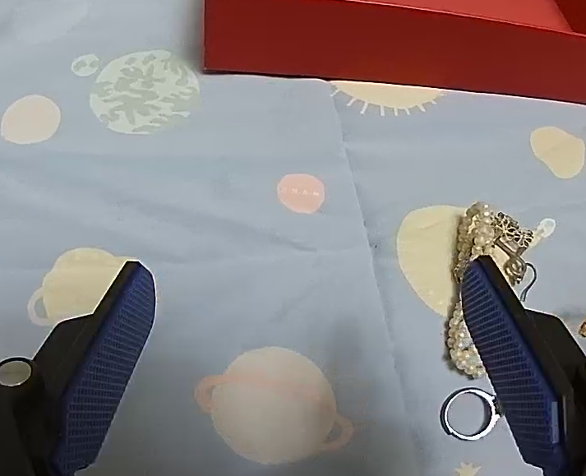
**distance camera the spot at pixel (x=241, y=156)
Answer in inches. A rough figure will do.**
8 inches

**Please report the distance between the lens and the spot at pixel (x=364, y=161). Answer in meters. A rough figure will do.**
0.22 meters

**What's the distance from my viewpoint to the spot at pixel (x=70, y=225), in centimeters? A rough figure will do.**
19 centimeters

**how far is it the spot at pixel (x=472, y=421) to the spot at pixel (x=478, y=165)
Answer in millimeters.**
117 millimeters

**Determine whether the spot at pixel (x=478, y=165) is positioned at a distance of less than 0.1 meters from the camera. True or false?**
false

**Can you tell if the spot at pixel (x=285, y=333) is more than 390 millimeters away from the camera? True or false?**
false

